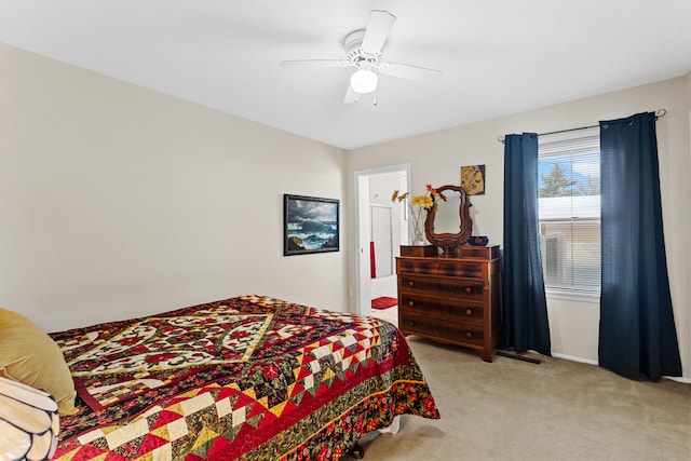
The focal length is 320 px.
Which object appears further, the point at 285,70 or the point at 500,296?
the point at 500,296

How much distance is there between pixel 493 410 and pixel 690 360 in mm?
1739

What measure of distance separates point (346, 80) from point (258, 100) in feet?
2.95

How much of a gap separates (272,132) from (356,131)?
991 millimetres

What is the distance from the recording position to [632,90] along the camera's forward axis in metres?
2.80

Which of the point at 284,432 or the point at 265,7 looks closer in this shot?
the point at 284,432

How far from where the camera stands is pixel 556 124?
10.3ft

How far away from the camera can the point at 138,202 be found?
2.63 meters

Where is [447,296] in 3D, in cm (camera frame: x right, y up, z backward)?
(105, -68, -334)

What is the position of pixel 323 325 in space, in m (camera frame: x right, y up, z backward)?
(-0.14, -0.59, -2.01)

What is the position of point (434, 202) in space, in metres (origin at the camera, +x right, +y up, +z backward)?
(1.04, 0.33, -3.78)

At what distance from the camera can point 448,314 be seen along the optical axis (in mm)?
3338

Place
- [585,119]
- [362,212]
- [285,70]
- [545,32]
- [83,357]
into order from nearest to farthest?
[83,357]
[545,32]
[285,70]
[585,119]
[362,212]

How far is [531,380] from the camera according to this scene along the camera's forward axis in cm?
270

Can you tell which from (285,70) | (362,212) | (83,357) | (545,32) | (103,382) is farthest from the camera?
(362,212)

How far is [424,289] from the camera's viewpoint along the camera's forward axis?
3498 mm

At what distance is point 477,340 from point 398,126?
2.45 meters

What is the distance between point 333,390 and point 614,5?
2521mm

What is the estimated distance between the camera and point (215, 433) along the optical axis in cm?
116

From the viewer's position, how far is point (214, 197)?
316cm

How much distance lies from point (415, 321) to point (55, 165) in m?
3.41

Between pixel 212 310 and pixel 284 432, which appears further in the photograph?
pixel 212 310

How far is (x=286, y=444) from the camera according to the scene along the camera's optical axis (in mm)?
1373
